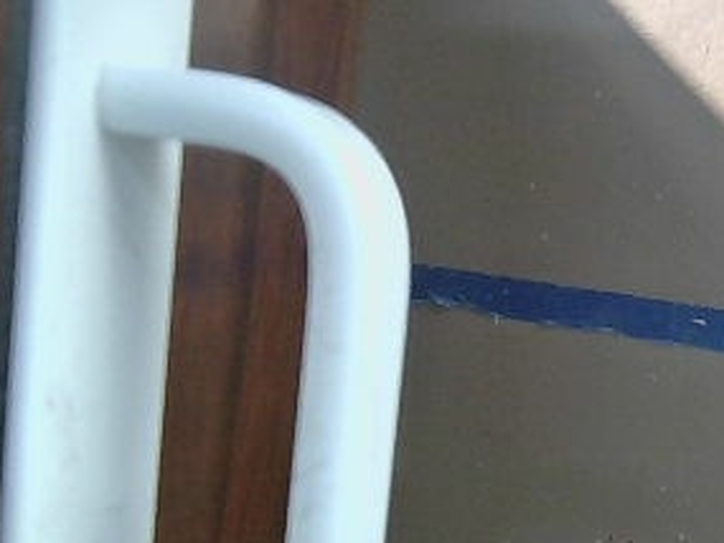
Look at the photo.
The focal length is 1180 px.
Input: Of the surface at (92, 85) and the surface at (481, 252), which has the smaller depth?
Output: The surface at (92, 85)
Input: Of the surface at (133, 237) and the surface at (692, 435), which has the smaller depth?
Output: The surface at (133, 237)
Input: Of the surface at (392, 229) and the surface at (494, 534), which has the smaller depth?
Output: The surface at (392, 229)
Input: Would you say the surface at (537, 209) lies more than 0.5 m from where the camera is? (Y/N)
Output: N
